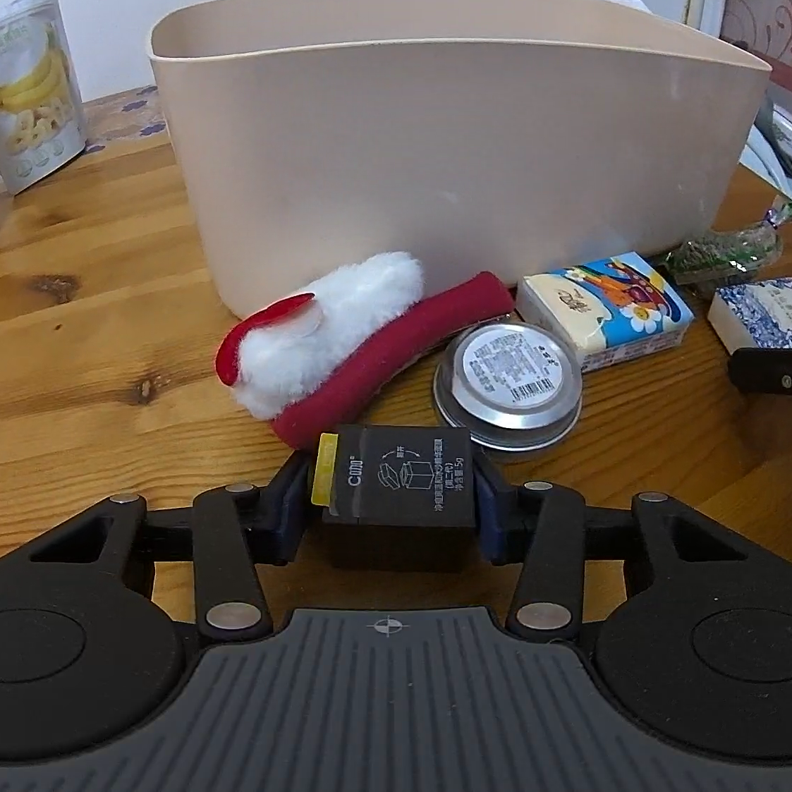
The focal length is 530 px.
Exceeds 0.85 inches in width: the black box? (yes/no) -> yes
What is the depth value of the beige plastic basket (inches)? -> Judging by eye, the beige plastic basket is 6.3 inches from the camera.
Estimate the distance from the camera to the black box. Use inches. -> Looking through the camera, the black box is about 4.7 inches away.
